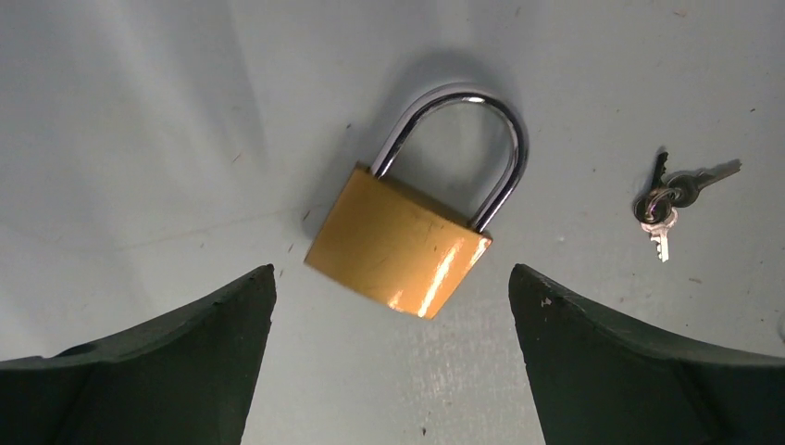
From the camera's view, the space between the silver shackle and the silver key at column 658, row 229 lies on which side of the silver key at column 658, row 229, left or right?
[A] left
[B] right
Answer:
A
If the photo were rotated 180 degrees, which side of the silver shackle would the silver key at column 658, row 229 be on, right or left?
[A] left
[B] right
Answer:
A
Cropping away the upper part of the picture bit by bit, which of the brass padlock or the silver shackle is the last to remain?
[A] the silver shackle
[B] the brass padlock
Answer:
B
